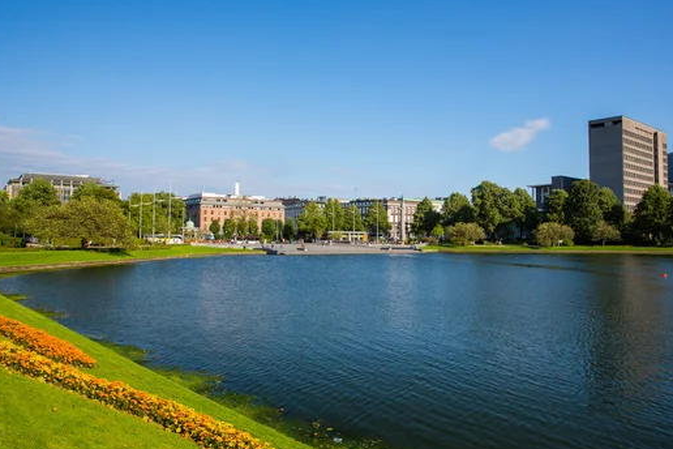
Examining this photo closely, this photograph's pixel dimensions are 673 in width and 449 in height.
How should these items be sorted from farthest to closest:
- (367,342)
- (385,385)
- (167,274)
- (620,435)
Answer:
1. (167,274)
2. (367,342)
3. (385,385)
4. (620,435)

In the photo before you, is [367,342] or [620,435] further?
[367,342]

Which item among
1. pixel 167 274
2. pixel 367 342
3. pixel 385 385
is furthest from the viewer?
pixel 167 274

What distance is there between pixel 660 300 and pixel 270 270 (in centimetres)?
5005

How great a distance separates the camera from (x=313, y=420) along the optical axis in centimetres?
1742

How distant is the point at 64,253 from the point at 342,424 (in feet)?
237

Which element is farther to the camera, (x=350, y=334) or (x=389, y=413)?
(x=350, y=334)

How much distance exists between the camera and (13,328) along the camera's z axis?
18.2 meters

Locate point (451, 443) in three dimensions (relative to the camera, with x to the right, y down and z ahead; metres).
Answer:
(3.68, 6.94, 15.84)

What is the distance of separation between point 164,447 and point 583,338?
27.1 metres

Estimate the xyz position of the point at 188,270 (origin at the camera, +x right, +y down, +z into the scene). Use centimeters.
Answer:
(-2117, 664, 7270)

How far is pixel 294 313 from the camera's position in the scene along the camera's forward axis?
123 feet

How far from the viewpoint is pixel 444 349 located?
27.3 metres

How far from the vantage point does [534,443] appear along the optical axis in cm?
1584

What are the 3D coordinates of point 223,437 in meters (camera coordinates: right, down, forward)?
(-2.41, 4.58, 10.91)

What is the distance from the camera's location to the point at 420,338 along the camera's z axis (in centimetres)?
2981

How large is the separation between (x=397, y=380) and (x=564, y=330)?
51.9 feet

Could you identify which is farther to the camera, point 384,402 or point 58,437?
point 384,402

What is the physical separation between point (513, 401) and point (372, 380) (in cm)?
587

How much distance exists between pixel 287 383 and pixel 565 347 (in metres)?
16.2

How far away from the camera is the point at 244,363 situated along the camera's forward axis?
24.2 m

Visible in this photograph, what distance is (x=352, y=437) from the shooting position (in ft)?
53.0

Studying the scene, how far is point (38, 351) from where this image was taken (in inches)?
648
